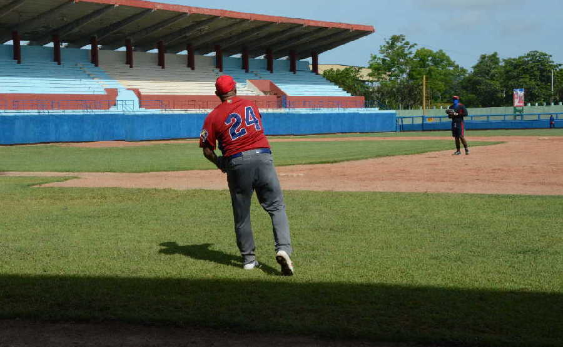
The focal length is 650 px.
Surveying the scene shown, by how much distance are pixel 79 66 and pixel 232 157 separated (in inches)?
1840

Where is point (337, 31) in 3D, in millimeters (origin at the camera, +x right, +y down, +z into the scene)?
(5020, -12760, 58625)

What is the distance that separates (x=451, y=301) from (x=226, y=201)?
261 inches

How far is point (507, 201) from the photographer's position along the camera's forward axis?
10.4m

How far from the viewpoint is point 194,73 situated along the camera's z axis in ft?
184

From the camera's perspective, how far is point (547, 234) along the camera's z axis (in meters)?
7.61

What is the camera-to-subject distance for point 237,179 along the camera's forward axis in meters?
6.11

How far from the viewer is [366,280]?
18.6 ft

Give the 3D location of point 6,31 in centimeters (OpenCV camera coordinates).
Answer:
(-1976, -1023, 4700)

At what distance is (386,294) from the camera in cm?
519

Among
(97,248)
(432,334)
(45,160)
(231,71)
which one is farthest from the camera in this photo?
(231,71)

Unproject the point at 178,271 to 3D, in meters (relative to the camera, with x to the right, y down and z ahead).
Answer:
(-0.97, 0.93, 6.18)

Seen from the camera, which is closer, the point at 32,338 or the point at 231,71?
the point at 32,338

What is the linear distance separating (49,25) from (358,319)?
154 ft

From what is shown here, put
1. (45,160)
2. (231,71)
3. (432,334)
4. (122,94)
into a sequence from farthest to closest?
(231,71)
(122,94)
(45,160)
(432,334)

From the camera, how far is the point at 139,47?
57531mm

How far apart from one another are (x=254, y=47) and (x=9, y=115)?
1092 inches

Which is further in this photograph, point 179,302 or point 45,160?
point 45,160

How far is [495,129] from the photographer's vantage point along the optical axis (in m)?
52.7

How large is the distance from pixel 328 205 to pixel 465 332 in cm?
633

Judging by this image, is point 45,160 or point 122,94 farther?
point 122,94

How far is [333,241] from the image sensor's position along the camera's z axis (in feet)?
24.6

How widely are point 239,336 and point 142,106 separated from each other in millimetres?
43227
